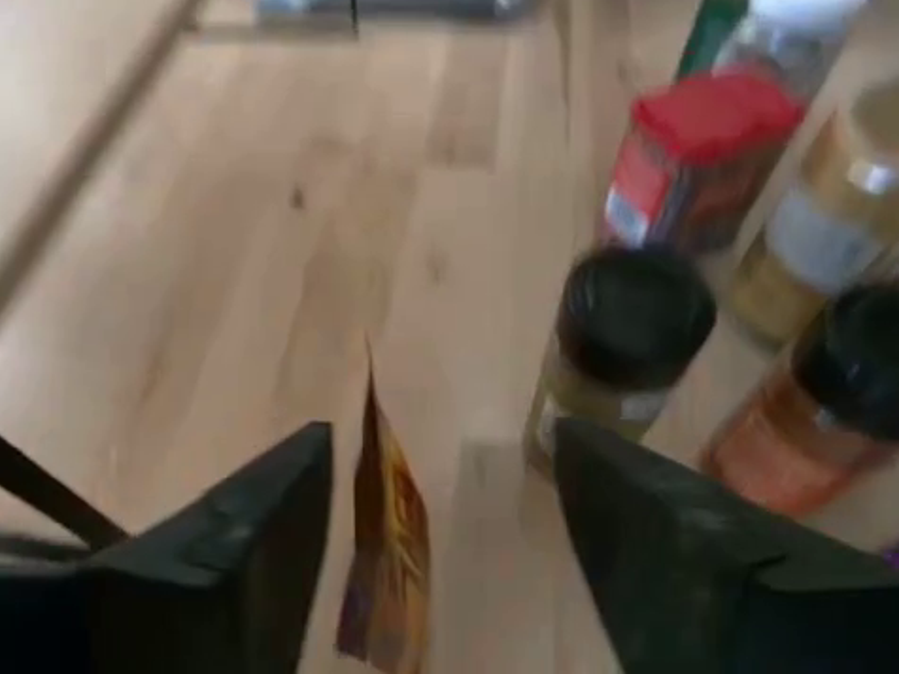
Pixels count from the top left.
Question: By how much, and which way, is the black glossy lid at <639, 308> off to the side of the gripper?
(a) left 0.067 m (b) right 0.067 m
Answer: (b)

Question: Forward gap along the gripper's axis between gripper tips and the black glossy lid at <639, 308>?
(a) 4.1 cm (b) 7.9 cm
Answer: (b)

